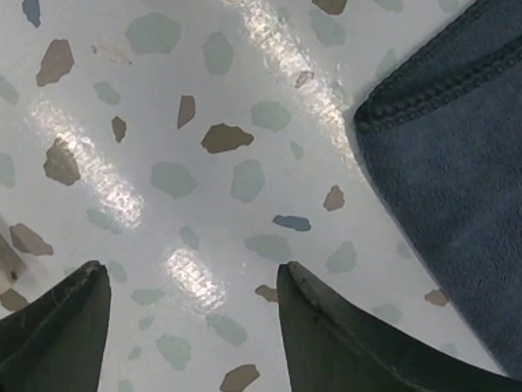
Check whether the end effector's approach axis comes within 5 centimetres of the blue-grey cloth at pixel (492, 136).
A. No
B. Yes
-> A
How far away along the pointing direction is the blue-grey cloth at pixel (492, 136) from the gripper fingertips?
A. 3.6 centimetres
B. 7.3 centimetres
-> B
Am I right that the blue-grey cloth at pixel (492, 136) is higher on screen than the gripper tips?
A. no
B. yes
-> B
